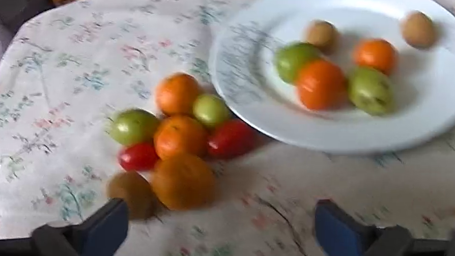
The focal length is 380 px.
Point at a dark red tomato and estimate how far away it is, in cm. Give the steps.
Pixel: (235, 138)
Opposite edges: (208, 151), (253, 128)
Apparent span = √((253 - 208)² + (151 - 128)²) = 51 px
True span ≈ 3.1 cm
Distance = focal length × true span / apparent span = 380 × 3.1 / 51 = 23.1 cm
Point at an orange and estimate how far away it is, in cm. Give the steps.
Pixel: (181, 179)
Opposite edges: (151, 186), (214, 177)
Apparent span = √((214 - 151)² + (186 - 177)²) = 64 px
True span ≈ 3.6 cm
Distance = focal length × true span / apparent span = 380 × 3.6 / 64 = 21.4 cm
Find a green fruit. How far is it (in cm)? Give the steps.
Pixel: (291, 57)
Opposite edges: (277, 73), (309, 44)
Apparent span = √((309 - 277)² + (73 - 44)²) = 43 px
True span ≈ 3.0 cm
Distance = focal length × true span / apparent span = 380 × 3.0 / 43 = 26.5 cm
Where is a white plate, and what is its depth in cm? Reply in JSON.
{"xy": [435, 83], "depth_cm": 23.2}
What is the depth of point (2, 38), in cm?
53.8
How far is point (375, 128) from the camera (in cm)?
21.6
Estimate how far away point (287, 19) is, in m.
0.322
